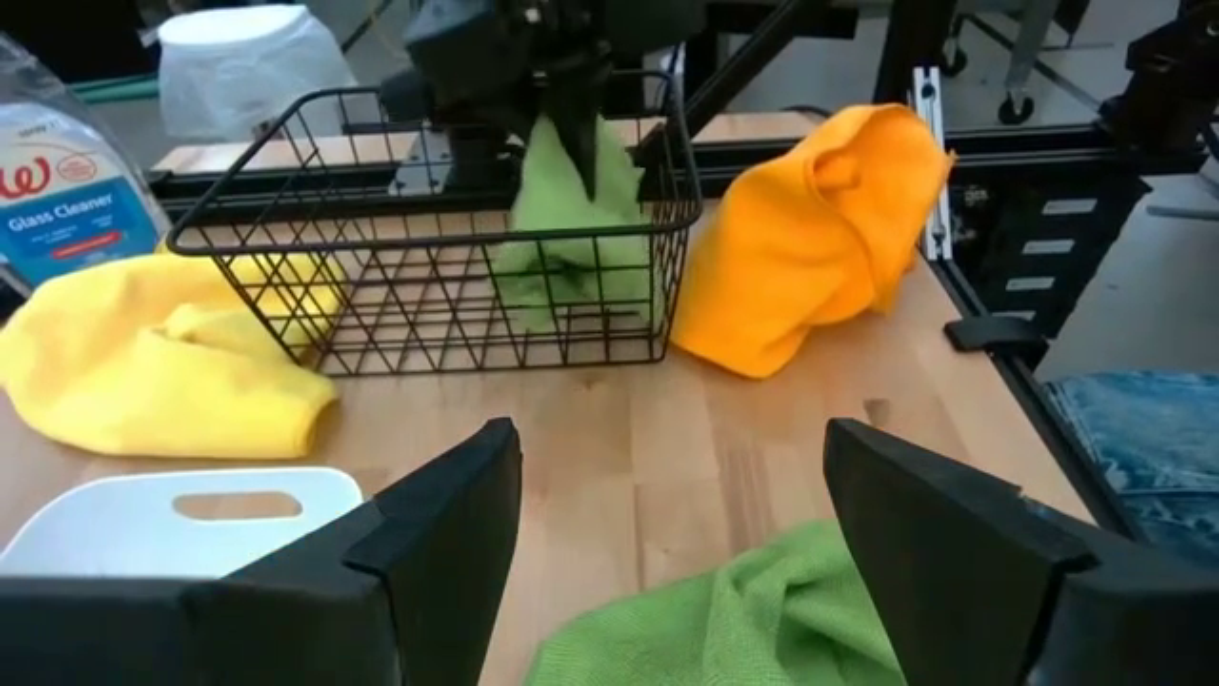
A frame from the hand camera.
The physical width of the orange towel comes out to 12.8cm.
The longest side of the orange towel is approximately 19.0cm.
